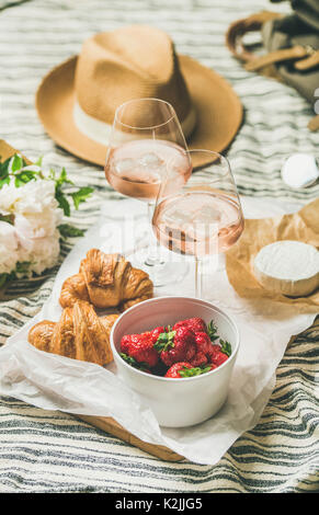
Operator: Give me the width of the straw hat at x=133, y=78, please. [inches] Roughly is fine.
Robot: Around 11in, I'd say.
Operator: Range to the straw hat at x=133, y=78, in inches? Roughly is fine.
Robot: Roughly 52in from the viewpoint.
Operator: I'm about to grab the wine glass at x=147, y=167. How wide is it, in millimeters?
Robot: That'd be about 94mm.
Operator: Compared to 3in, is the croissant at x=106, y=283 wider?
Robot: No
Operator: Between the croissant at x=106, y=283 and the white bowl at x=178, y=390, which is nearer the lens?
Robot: The white bowl.
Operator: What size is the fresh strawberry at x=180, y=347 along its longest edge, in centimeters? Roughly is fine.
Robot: My estimate is 4cm.
